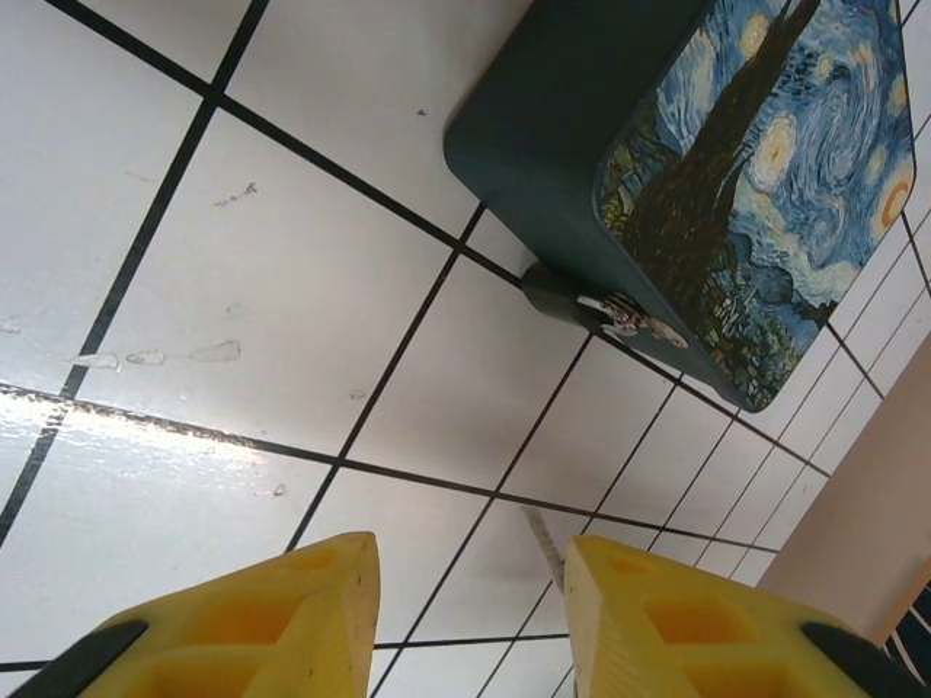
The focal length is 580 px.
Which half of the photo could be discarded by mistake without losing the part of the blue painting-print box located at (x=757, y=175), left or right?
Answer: left
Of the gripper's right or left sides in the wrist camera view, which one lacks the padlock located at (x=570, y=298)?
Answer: left
